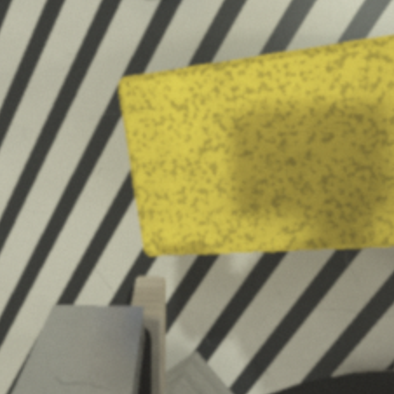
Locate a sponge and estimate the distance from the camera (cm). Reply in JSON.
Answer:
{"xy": [290, 150], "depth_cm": 15.6}

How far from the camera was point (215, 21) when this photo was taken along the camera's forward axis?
185 mm

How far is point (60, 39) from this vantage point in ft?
0.661

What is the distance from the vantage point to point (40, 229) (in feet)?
0.733

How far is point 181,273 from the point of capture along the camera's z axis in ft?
0.691

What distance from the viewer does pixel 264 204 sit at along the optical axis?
0.532 ft

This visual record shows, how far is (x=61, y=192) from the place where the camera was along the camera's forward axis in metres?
0.217

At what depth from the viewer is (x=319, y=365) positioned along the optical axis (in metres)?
0.204
